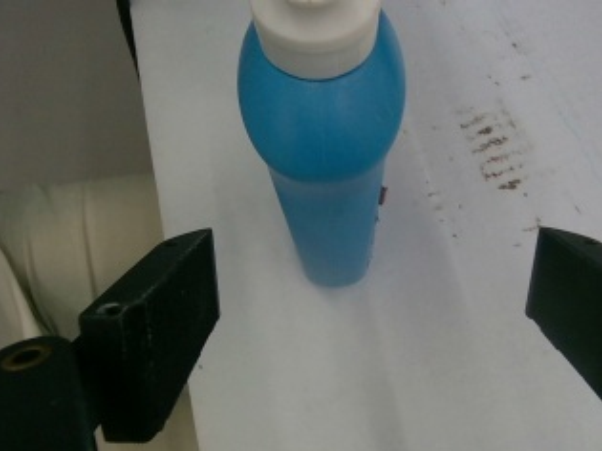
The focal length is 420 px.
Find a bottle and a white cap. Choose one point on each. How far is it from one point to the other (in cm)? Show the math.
Bottle: pixel (320, 65), depth ≈ 10.6 cm
White cap: pixel (314, 33), depth ≈ 9.9 cm
Difference across the image ≈ 0.5 cm
Depth difference = 10.6 − 9.9 = 0.7 cm
Total distance = √(difference across the image² + depth difference²) = √(0.5² + 0.7²) = 0.9 cm
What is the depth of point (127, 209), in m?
0.414
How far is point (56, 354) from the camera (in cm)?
6.2
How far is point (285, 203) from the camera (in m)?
0.155
